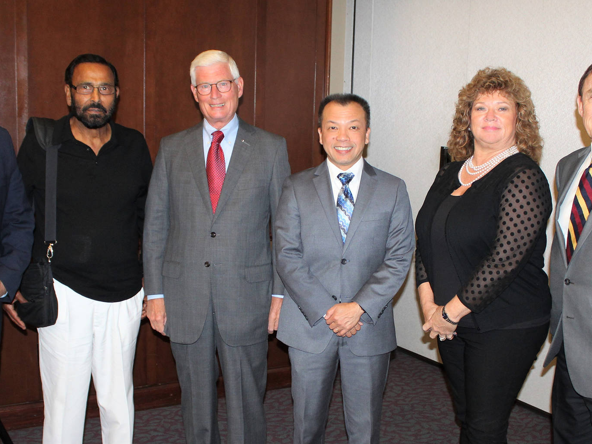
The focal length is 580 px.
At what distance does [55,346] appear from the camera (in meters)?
2.56

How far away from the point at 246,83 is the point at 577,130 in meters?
2.06

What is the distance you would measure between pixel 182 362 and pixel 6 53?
79.5 inches

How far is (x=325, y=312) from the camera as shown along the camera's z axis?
7.80ft

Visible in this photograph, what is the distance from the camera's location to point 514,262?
2.12 meters

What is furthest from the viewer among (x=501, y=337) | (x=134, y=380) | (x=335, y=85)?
(x=335, y=85)

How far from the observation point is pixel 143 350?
3.71 meters

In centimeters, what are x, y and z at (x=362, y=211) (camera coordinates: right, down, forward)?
(28, -4, 243)

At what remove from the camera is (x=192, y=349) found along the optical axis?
8.64ft

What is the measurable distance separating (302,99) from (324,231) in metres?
1.93

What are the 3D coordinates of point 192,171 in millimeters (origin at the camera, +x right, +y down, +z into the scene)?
(-472, -231, 2624)

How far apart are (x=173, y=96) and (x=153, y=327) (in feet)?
5.36

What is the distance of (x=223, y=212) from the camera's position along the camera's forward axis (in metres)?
2.59

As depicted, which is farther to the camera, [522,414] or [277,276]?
[522,414]

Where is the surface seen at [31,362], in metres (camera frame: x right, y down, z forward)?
(-1.59, 0.85, 3.45)

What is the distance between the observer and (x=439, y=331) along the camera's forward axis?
2280mm

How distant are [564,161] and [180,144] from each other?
1.67 metres

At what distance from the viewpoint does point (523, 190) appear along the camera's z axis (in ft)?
6.92

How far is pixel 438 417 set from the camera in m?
3.61

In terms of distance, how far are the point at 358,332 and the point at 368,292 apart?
0.18 m

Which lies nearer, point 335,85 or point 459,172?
point 459,172

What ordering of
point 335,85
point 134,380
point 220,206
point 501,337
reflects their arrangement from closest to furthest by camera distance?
point 501,337
point 220,206
point 134,380
point 335,85

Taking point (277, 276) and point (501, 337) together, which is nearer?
point (501, 337)
